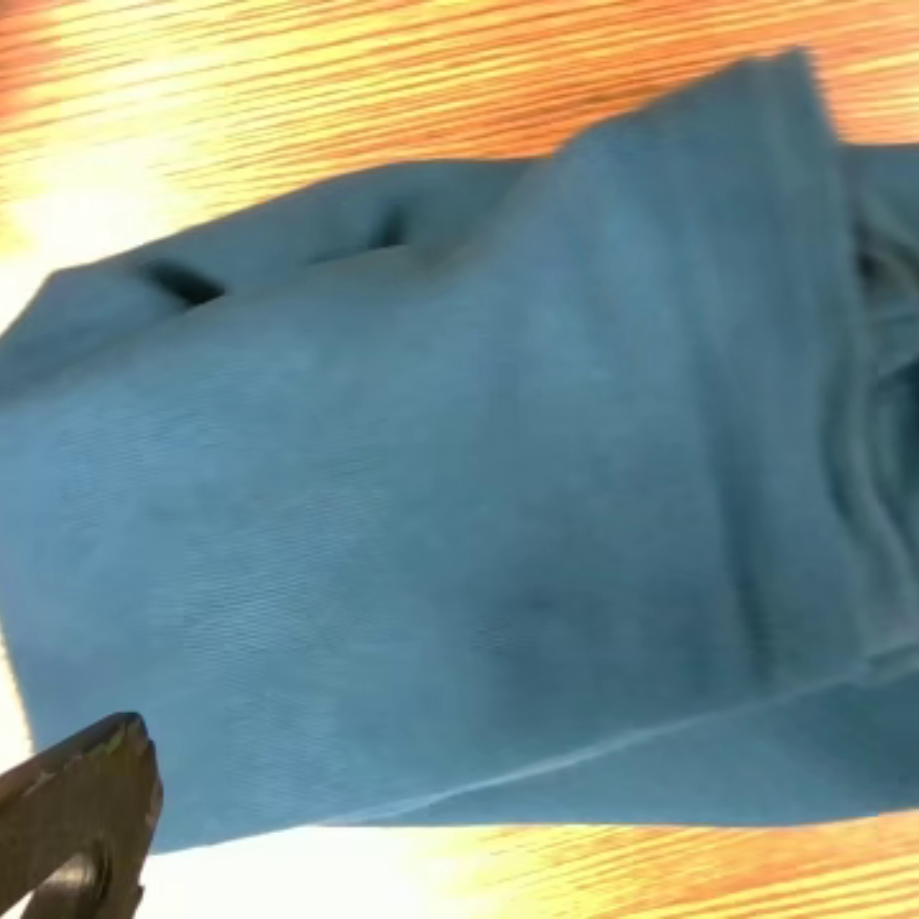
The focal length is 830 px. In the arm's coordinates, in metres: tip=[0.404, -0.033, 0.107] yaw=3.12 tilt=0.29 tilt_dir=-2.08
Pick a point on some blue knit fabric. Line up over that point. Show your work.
Blue knit fabric: at (685, 450)
Going straight down, the gripper lands at: (492, 538)
Error right in the picture: about 0.042 m
Error up in the picture: about 0.020 m
Picture right, in the arm's axes = (cos(yaw), sin(yaw)) = (cos(3.12), sin(3.12)) = (-1.000, 0.022)
Picture up, in the arm's axes = (-sin(yaw), cos(yaw)) = (-0.022, -1.000)
Move = error right * picture right + error up * picture up = 0.042 * (-1.000, 0.022) + 0.020 * (-0.022, -1.000) = (-0.042, -0.019) m
New position = tip + move = (0.404, -0.033) + (-0.042, -0.019) = (0.362, -0.052) m
Length of the move = sqrt((-0.042)^2 + (-0.019)^2) = 0.046 m
Already lined up (within 0.02 m)? 0.046 >= 0.02, so no
